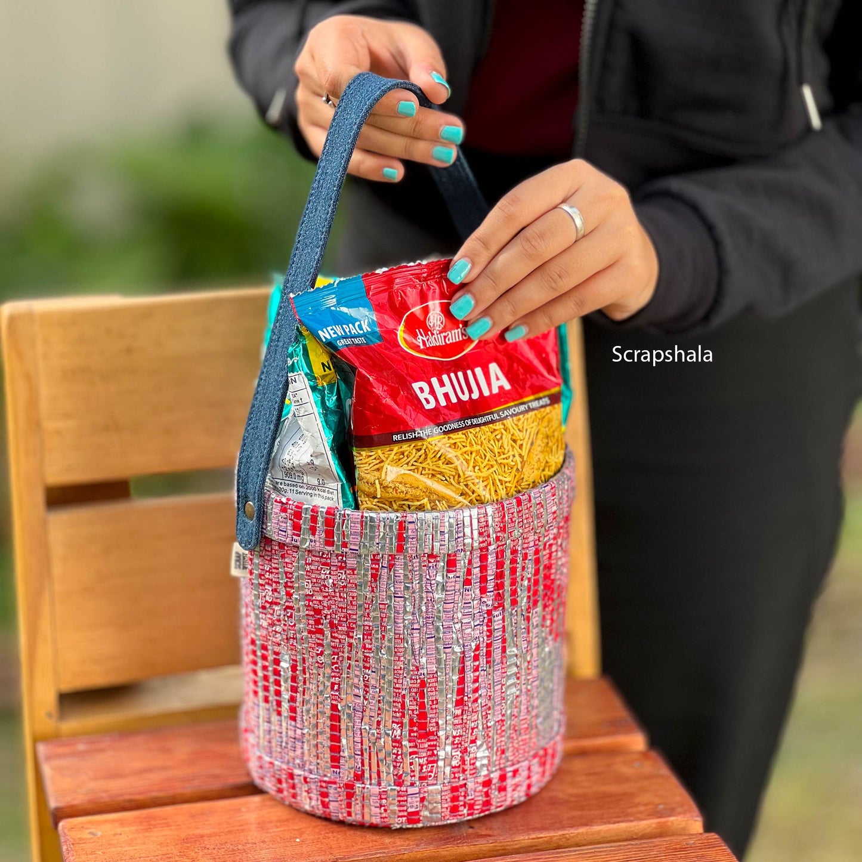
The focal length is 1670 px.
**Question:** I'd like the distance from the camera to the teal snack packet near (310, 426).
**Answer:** roughly 0.914 meters

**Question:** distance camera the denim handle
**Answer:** roughly 0.894 meters

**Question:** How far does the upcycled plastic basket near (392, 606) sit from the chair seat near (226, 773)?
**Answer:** roughly 0.196 meters

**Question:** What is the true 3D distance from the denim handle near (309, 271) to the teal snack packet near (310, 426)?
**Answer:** roughly 0.085 meters

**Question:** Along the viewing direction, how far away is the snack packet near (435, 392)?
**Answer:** roughly 0.905 meters

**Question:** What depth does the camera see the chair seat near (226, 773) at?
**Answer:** roughly 1.045 meters

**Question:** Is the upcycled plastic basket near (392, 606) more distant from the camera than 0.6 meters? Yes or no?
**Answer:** yes

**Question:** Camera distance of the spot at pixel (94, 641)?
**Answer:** roughly 1.137 meters

